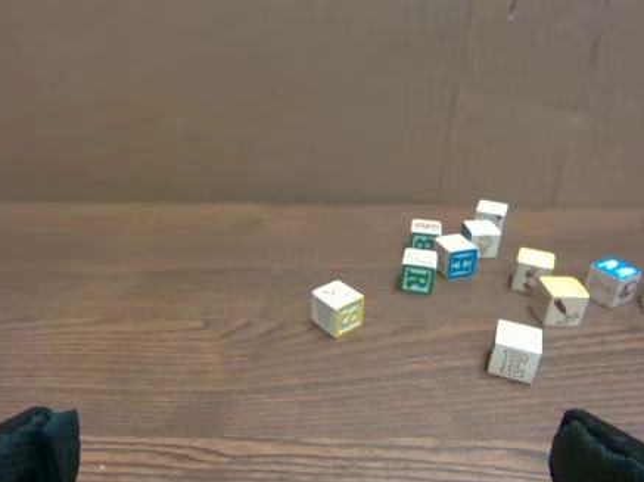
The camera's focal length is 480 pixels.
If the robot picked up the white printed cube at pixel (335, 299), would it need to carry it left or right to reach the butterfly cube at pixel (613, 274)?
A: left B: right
B: right
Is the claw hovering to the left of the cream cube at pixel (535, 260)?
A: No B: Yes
B: Yes
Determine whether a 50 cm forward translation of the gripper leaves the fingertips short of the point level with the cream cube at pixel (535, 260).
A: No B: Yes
A: No
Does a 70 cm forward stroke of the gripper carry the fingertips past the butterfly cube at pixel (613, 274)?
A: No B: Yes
B: Yes
